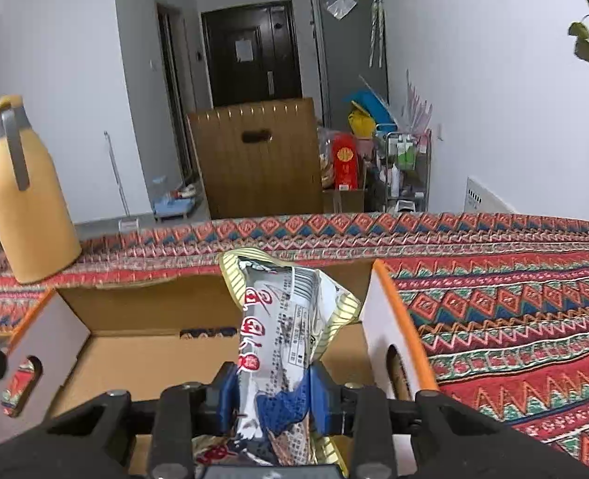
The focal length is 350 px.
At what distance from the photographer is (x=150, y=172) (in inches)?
106.45

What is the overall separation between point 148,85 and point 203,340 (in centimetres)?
296.0

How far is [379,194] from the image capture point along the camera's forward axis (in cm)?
195.2

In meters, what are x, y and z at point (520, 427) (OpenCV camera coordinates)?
(0.177, 0.135, 0.195)

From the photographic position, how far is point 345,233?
50.5 centimetres

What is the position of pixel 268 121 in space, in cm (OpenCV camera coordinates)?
(-7.6, -37.3, 104.6)

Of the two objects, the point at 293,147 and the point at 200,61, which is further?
the point at 200,61

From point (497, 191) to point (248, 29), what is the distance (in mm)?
4050

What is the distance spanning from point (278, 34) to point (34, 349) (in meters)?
4.66

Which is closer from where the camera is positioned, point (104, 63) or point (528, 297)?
point (528, 297)

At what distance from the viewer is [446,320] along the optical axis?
0.32m

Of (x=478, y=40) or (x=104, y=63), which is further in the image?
(x=104, y=63)

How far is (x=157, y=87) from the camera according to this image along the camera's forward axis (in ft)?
9.24

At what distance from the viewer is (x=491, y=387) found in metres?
0.23

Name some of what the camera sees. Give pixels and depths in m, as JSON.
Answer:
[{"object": "striped snack bag", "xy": [276, 325], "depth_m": 0.133}]

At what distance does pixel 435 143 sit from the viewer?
1.71 m

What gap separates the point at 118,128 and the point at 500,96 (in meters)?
2.52

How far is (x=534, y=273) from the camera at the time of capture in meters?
0.38
